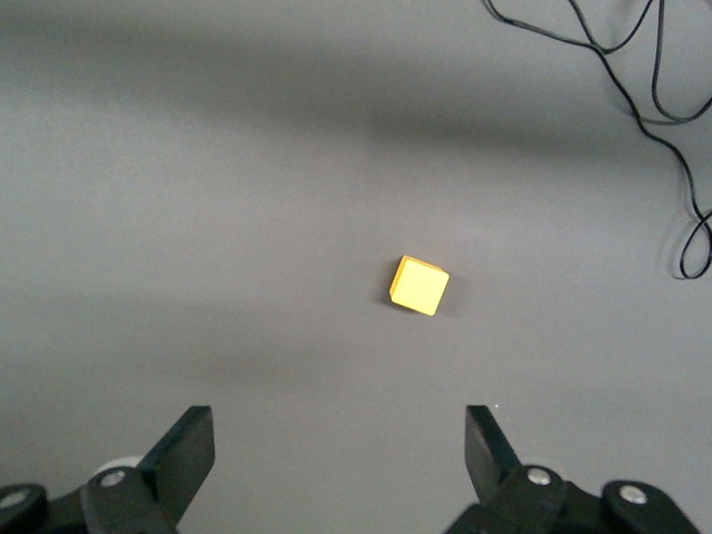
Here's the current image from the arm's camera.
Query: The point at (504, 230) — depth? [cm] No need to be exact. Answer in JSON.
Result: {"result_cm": 51}
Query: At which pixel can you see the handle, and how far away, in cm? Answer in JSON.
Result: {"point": null, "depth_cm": null}
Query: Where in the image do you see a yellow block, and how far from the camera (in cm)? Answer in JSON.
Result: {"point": [418, 287], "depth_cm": 47}
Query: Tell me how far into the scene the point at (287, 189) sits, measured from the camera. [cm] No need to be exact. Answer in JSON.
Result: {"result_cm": 51}
